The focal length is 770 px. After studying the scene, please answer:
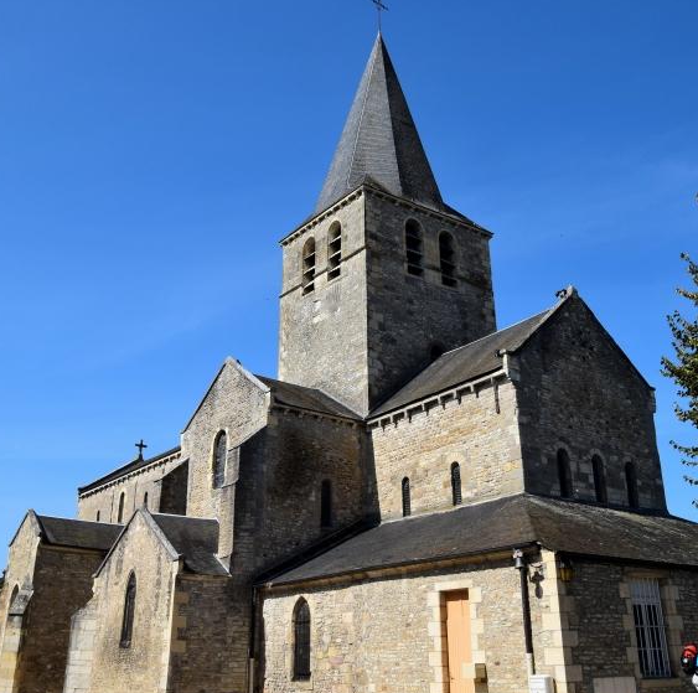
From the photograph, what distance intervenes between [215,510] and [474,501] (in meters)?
8.38

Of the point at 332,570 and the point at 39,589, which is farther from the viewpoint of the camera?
the point at 39,589

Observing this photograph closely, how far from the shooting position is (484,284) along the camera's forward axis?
29.4 metres

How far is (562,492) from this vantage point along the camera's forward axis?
19.3 metres

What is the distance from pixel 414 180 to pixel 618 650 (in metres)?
20.0

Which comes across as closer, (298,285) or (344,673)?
(344,673)

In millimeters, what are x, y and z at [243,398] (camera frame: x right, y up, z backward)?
(-3245, -1603, -23707)

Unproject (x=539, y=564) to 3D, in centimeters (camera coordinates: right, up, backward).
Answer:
(350, -399, -1414)

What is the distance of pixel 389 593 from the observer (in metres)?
16.9

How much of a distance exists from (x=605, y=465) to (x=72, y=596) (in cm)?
1691

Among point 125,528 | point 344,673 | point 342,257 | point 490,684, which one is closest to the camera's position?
point 490,684

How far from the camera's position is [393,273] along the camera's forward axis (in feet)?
88.7

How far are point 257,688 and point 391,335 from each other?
1179 centimetres

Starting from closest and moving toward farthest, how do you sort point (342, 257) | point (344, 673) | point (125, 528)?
point (344, 673) → point (125, 528) → point (342, 257)

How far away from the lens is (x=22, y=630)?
23.1 metres

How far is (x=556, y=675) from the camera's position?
44.1ft

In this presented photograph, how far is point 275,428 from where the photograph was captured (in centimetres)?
2240

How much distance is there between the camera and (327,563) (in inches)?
764

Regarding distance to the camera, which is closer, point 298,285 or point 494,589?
point 494,589

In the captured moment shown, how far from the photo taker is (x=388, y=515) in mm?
22214

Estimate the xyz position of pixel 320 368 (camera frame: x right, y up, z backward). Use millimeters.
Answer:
(-1009, -789, -27273)

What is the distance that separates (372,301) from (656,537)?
1195 centimetres

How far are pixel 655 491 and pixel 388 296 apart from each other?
10.4 meters
